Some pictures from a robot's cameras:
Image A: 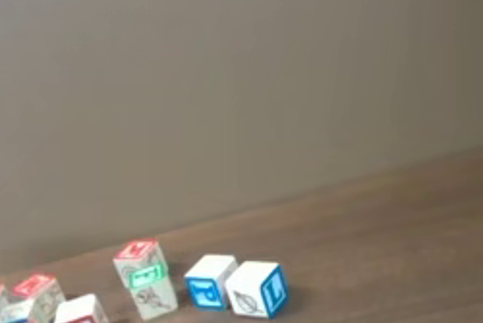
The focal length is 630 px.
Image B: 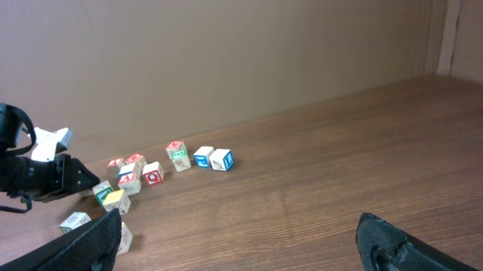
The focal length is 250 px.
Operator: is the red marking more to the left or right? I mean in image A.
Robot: left
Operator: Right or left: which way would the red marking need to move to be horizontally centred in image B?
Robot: right
